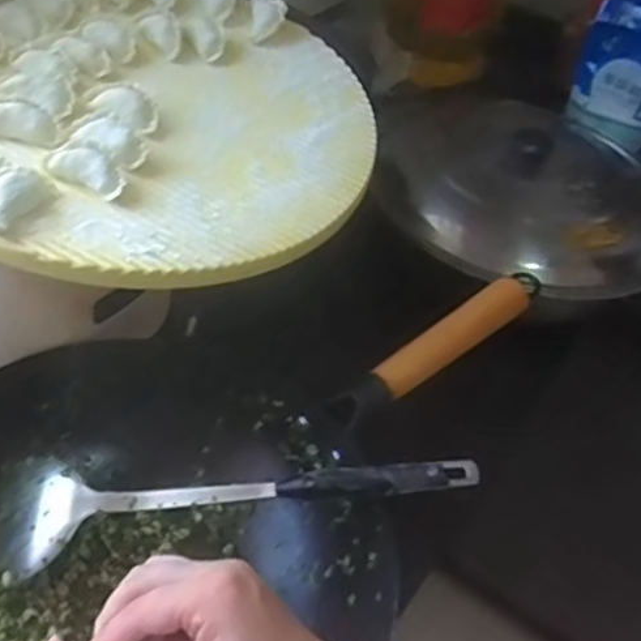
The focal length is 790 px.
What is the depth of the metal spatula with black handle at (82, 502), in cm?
54.5
